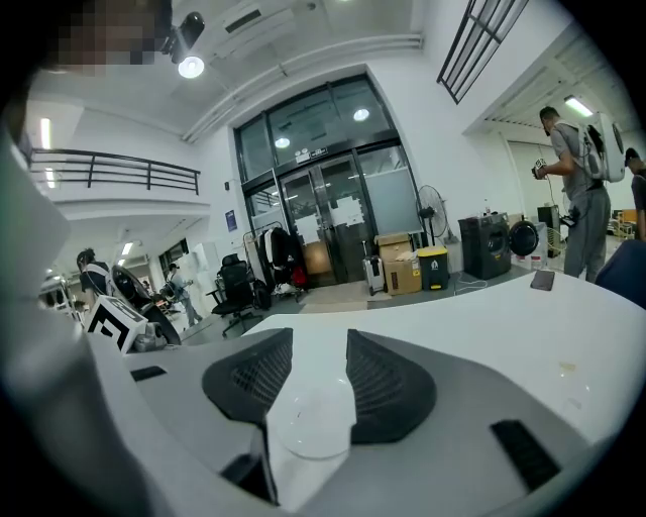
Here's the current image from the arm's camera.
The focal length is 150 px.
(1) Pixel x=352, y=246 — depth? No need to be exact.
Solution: 286 centimeters
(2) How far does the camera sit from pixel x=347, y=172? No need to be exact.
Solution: 264 centimeters
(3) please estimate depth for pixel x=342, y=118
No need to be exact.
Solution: 252 centimeters
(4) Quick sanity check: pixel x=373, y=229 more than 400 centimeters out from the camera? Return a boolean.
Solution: false
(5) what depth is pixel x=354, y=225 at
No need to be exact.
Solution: 279 centimeters
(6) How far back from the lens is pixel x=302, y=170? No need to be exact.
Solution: 283 centimeters
